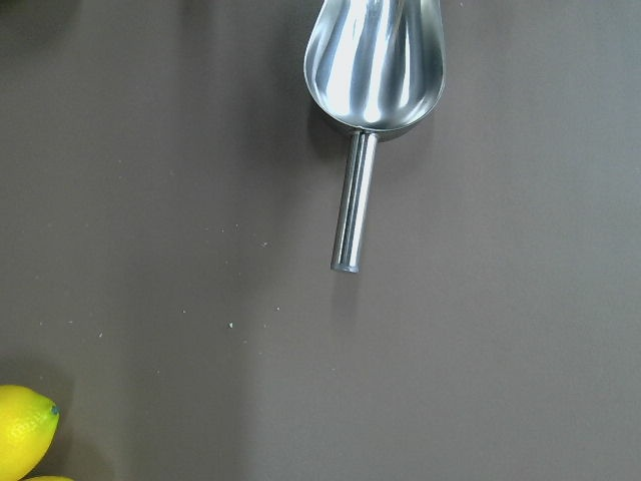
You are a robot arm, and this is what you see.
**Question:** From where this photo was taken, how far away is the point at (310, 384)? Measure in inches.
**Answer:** 13.8

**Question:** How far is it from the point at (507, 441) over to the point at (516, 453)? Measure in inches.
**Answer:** 0.5

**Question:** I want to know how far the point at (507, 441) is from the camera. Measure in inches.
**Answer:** 13.9

